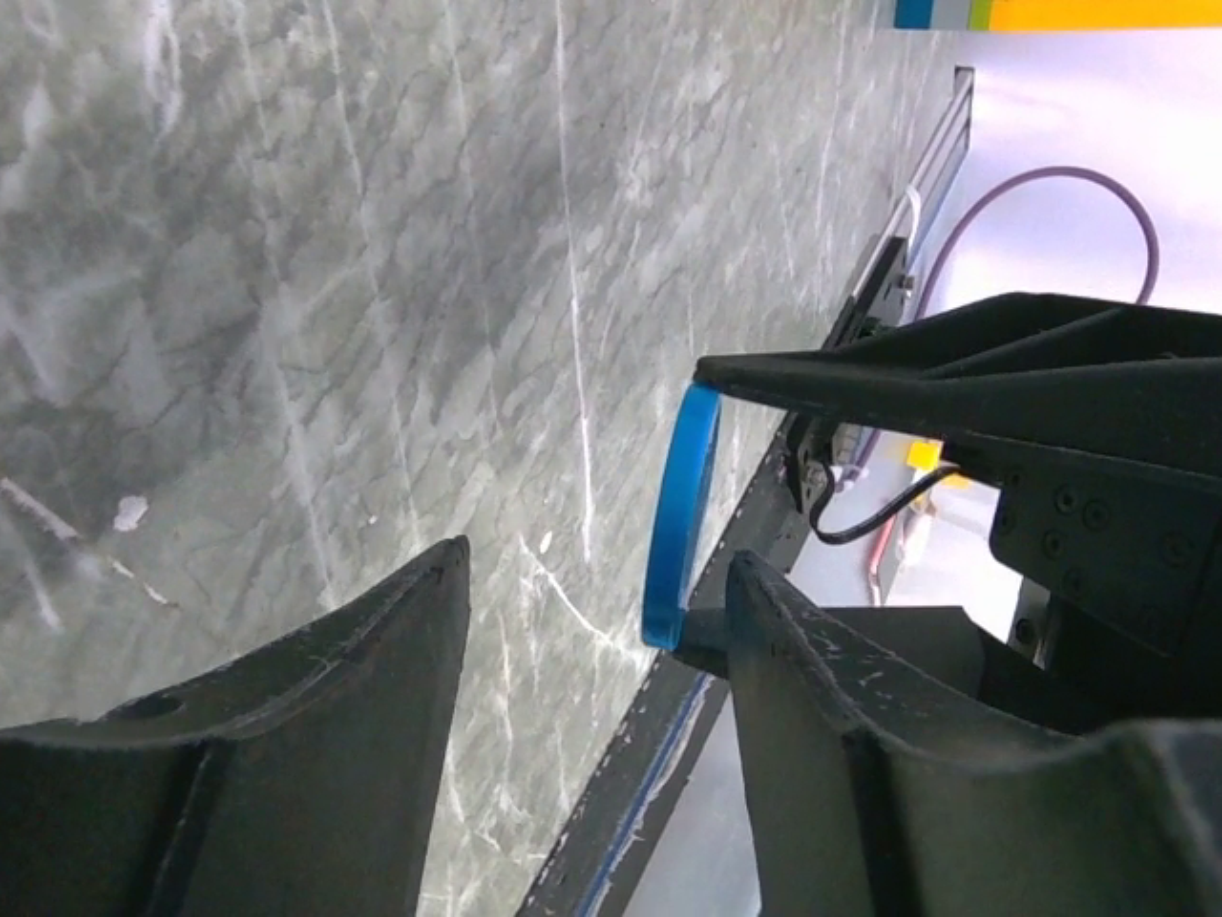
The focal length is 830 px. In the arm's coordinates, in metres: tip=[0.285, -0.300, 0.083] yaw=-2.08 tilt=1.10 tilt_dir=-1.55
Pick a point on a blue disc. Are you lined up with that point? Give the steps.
Blue disc: pixel (690, 457)
Spot straight below the gripper: (321, 472)
Gap right in the image ≈ 0.009 m
Gap up in the image ≈ 0.020 m
Image right, in the arm's axes = (cos(yaw), sin(yaw)) = (cos(-2.08), sin(-2.08)) = (-0.487, -0.873)
Image up, in the arm's axes = (-sin(yaw), cos(yaw)) = (0.873, -0.487)
Move = gap right × image right + gap up × image up = 0.009 × (-0.487, -0.873) + 0.020 × (0.873, -0.487) = (0.013, -0.018) m
New position = tip + move = (0.285, -0.300) + (0.013, -0.018) = (0.298, -0.318) m
Length of the move = √(0.013² + (-0.018)²) = 0.022 m
Lined up (within 0.02 m)? 0.022 ≥ 0.02, so no
